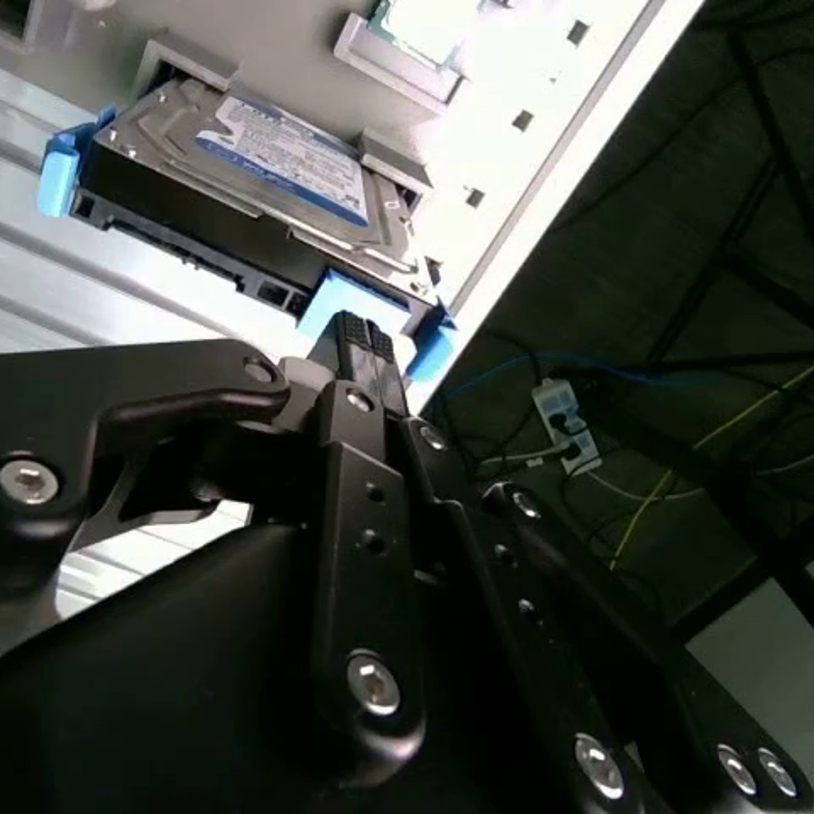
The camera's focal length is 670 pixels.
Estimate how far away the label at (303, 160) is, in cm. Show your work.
Real size ≈ 5.7 cm
Endpoints: (217, 118), (364, 191)
Size in pixels = √((364 − 217)² + (191 − 118)²) = 164 px
Depth = focal length × real size ÷ size in pixels = 670 × 5.7 ÷ 164 = 23.3 cm
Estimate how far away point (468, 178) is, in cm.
31.9
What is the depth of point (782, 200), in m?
1.10
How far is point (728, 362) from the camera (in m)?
1.03
